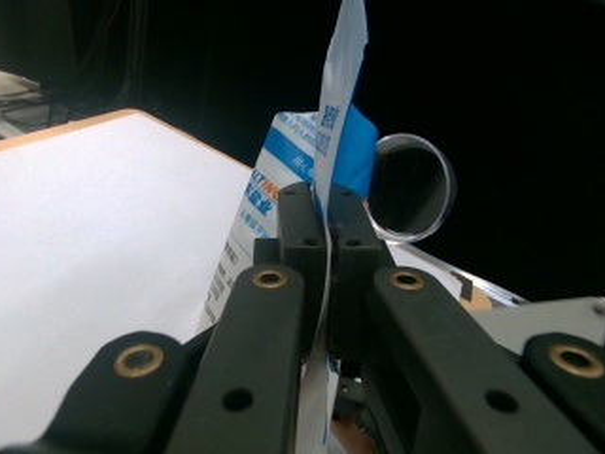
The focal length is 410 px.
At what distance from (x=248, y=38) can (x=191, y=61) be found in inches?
9.58

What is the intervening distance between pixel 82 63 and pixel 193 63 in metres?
0.52

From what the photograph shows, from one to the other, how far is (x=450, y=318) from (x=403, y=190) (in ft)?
0.83

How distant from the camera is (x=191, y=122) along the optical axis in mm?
1581

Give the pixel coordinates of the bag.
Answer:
[335,112]

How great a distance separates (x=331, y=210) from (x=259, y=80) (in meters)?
1.40

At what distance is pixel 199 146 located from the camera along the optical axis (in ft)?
1.86

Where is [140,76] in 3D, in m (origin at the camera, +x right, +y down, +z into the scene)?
(-0.598, -0.556, 1.490)

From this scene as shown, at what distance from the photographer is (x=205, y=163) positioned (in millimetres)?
536

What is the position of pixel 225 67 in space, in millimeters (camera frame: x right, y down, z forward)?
(-268, -558, 1422)

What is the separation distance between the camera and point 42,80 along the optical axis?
1694mm

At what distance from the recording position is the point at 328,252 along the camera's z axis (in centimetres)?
9.0

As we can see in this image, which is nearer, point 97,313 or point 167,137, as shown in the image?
point 97,313

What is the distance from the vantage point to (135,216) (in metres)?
0.41

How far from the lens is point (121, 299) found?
12.89 inches

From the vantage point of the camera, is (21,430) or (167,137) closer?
(21,430)

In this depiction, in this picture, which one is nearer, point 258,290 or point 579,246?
point 258,290

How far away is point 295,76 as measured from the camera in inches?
53.09
